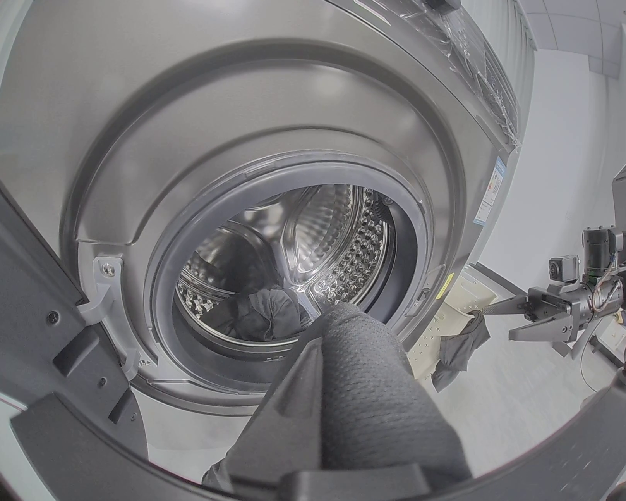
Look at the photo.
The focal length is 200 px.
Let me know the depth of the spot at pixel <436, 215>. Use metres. ~0.218 meters
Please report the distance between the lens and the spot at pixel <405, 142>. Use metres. ~0.149 meters
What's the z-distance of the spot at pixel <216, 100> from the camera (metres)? ~0.089 meters
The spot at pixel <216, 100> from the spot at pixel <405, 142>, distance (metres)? ~0.149 meters
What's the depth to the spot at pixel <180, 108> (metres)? ~0.083 meters
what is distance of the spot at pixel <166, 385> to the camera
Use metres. ~0.188 meters
